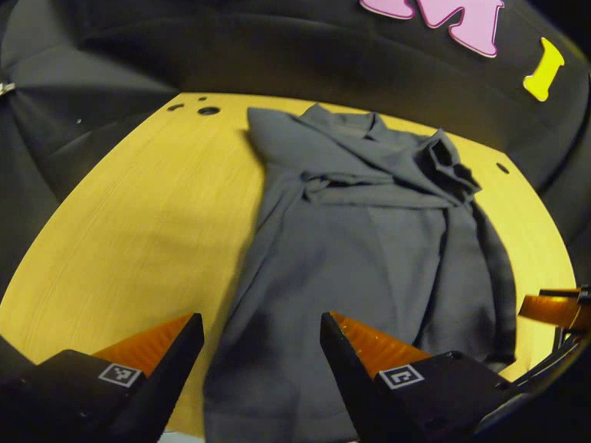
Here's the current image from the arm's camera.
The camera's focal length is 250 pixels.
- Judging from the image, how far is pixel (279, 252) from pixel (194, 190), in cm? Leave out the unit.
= 16.1
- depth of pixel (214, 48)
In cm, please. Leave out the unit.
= 41.2
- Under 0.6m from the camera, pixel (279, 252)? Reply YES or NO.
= YES.
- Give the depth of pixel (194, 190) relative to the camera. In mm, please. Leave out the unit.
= 316
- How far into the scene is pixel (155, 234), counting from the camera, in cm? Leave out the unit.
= 25.8
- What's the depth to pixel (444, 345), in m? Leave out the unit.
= 0.192
